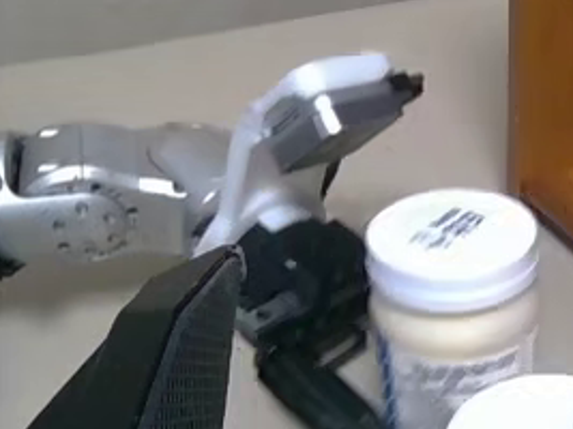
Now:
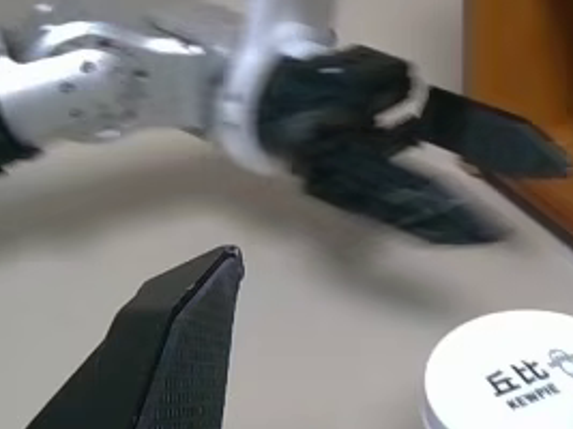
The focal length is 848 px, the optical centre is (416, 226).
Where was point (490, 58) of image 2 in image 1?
[536, 88]
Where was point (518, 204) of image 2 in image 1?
[564, 244]
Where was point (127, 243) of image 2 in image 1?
hidden
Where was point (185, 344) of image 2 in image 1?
on the gripper
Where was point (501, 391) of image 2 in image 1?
out of view
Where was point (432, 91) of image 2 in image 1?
moved
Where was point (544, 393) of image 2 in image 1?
out of view
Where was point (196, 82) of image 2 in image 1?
moved
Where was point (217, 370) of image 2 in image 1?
on the gripper
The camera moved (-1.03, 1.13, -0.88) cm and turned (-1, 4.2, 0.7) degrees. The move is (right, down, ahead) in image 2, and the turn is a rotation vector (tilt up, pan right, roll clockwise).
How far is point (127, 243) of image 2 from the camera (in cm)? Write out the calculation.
Match in image 1: hidden, so can't triangulate
Depth ~ 42.3 cm
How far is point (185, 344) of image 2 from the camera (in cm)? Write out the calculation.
Match in image 1: it moves with the camera, so can't triangulate
Depth ~ 8.8 cm
